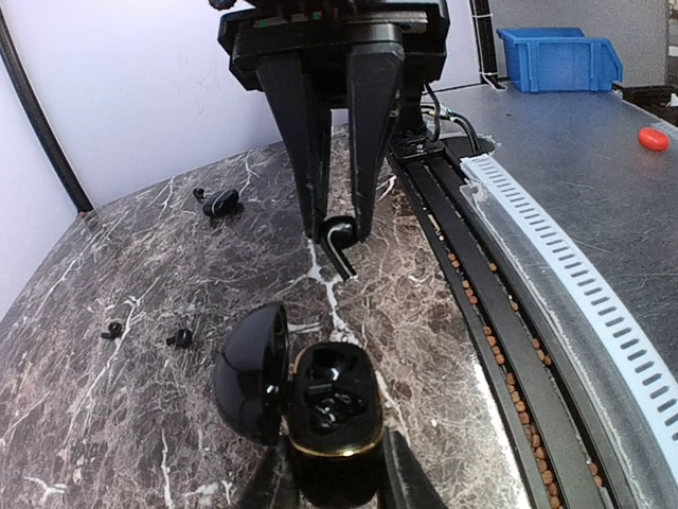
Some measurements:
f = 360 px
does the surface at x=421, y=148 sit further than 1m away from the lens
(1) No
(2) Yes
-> (1)
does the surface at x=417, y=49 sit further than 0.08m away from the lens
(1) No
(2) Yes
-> (2)
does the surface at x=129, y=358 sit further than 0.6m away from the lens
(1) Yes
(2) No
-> (2)
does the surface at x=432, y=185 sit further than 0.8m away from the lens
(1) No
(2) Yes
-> (1)
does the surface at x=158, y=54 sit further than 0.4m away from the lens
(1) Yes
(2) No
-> (1)
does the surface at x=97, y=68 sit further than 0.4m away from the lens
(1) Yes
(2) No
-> (1)
